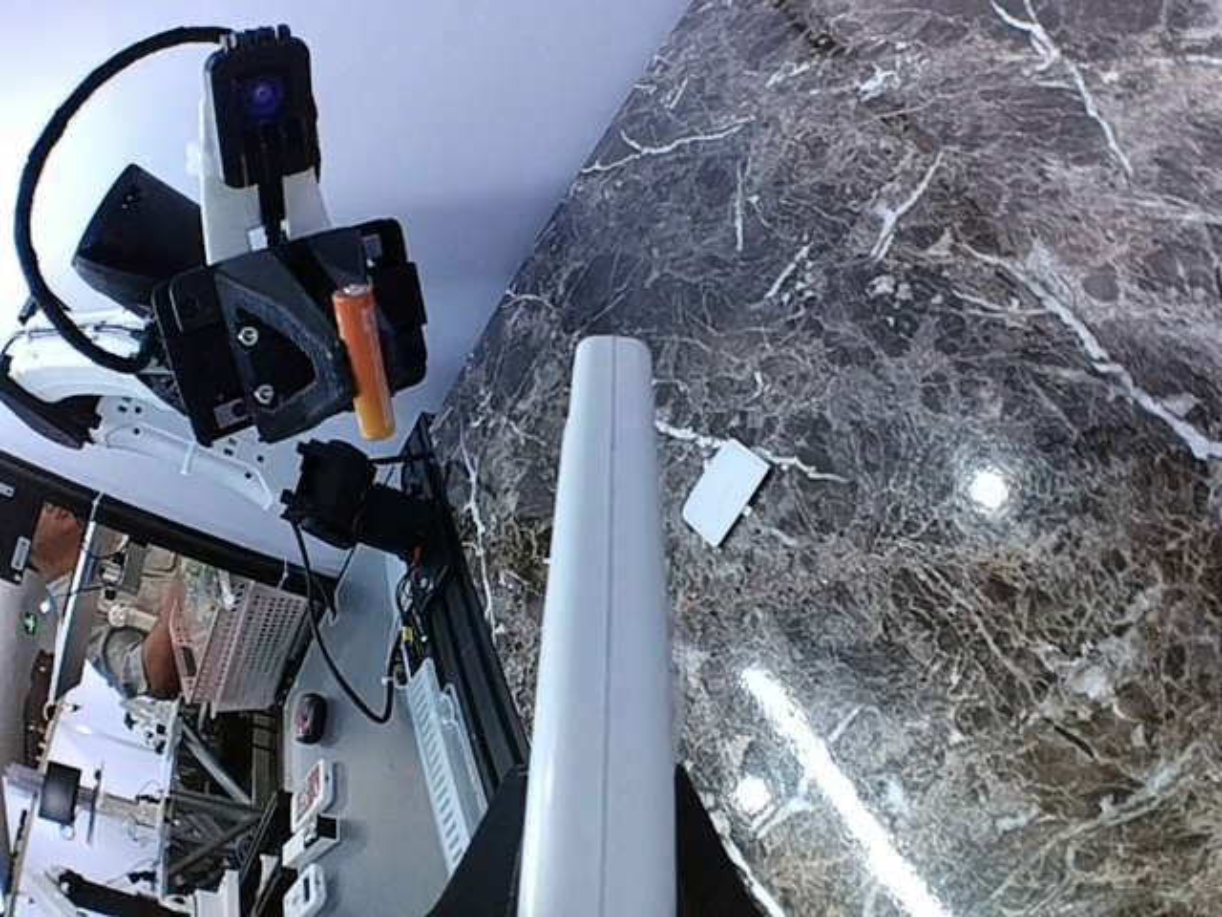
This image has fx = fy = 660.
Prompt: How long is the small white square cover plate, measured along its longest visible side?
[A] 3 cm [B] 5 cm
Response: B

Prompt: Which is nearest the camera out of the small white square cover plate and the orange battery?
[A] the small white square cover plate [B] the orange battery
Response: B

